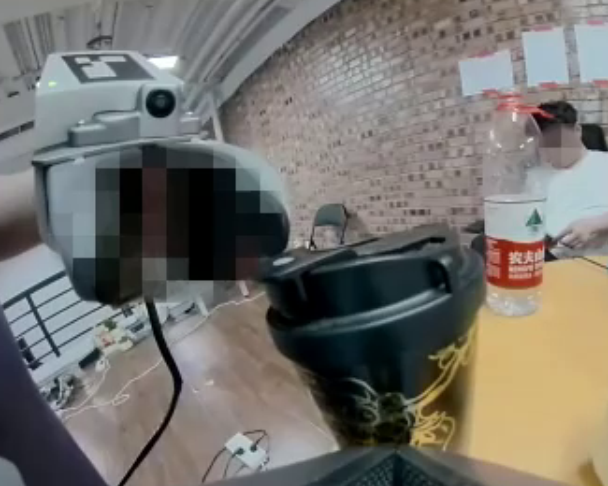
- What's the depth to the point at (371, 221)? Answer in cm.
- About 229 centimeters
- Quick one: depth of the point at (524, 223)? Answer in cm.
- About 29 centimeters
- How far do you reckon the point at (567, 371) is from the point at (202, 103)? Answer in cm.
- About 487 centimeters
- Distance from camera: which is greater, the point at (210, 380) or the point at (567, 371)?
- The point at (210, 380)
- From where this photo was taken, how far away is the point at (182, 455)? Answer in cm.
- About 116 centimeters
- What's the camera's distance to the point at (202, 103)? Answer in cm.
- About 418 centimeters
- Is the separation between the point at (322, 359) and the camera under 4 centimeters? Write 1 for yes and 0 for no.
- 0
- Checking: how far is the point at (322, 359) from the point at (371, 221)? Answer in cm.
- About 228 centimeters
